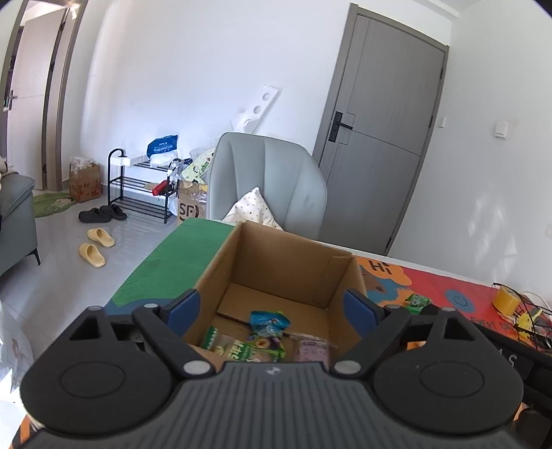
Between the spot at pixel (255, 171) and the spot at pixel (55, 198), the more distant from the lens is the spot at pixel (55, 198).
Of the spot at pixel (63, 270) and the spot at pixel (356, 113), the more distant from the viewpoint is the spot at pixel (356, 113).
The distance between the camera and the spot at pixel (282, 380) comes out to 5.5 centimeters.
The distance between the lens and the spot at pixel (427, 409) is 3.9 centimeters.
